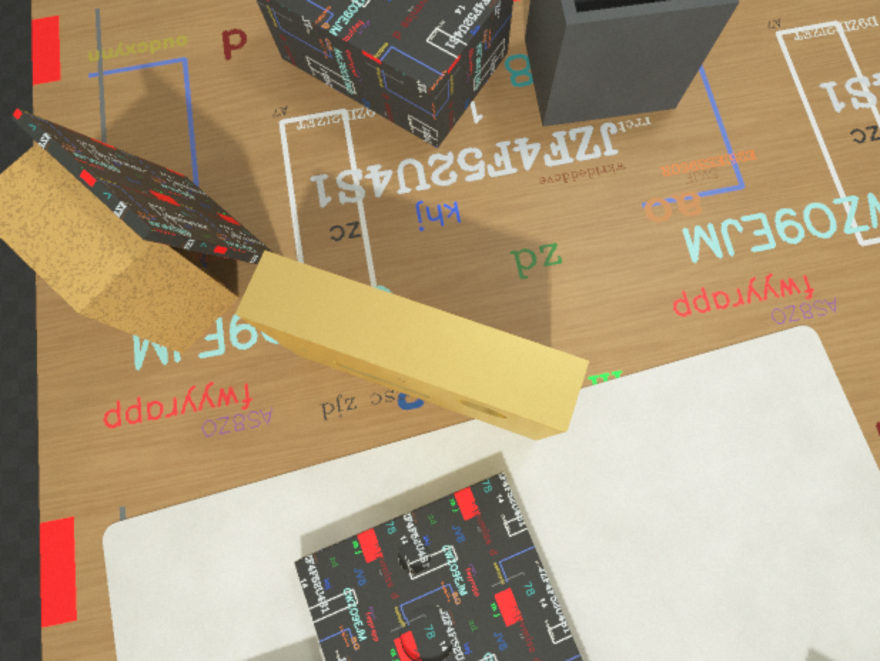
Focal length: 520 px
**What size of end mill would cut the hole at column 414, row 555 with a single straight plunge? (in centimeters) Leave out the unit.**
2

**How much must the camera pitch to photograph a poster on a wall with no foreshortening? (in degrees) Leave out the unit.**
76

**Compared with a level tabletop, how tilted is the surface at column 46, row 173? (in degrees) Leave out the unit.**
0

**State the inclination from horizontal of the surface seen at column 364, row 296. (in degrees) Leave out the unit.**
0

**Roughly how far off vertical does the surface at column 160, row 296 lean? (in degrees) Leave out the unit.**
0

